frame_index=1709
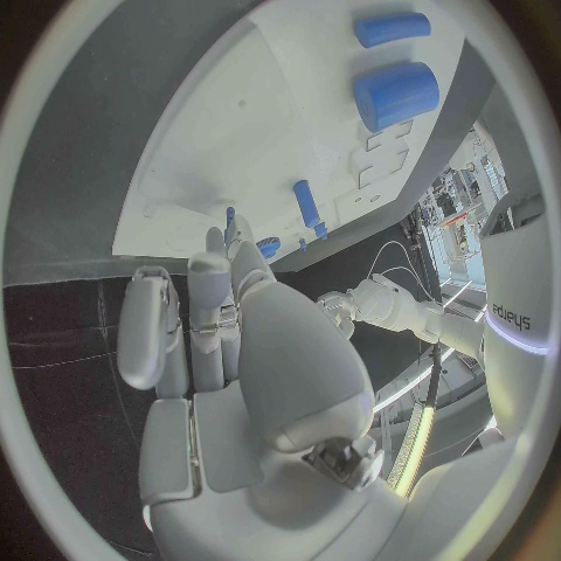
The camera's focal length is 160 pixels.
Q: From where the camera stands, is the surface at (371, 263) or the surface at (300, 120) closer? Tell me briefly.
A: Going with the surface at (300, 120).
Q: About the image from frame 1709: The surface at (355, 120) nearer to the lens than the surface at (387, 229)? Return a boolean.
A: true
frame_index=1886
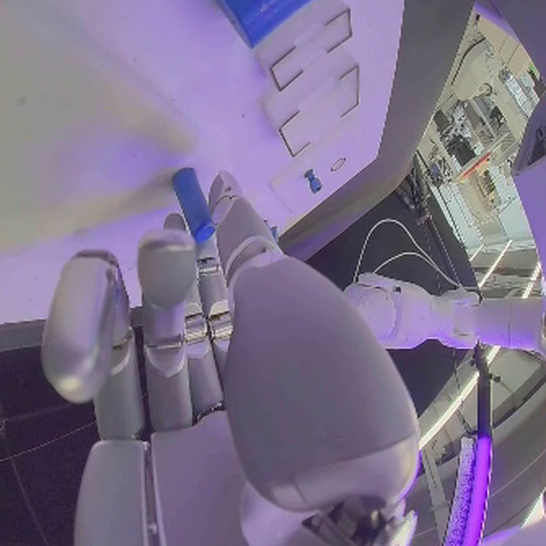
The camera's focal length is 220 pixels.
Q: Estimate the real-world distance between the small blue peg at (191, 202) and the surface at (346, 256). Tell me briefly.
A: 71.2 cm or so.
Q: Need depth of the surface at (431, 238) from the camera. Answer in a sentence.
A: It's 66.8 cm away.
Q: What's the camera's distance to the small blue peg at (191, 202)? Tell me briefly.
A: Maybe 12.4 cm.
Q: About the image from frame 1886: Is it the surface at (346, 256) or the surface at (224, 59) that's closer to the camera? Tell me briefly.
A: The surface at (224, 59).
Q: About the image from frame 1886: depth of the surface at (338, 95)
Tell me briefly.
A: Estimated at 13.5 cm.
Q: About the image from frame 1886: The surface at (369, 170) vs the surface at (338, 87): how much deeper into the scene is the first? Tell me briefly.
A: Approximately 23.6 cm.
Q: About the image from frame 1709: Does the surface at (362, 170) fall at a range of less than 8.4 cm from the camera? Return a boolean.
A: false
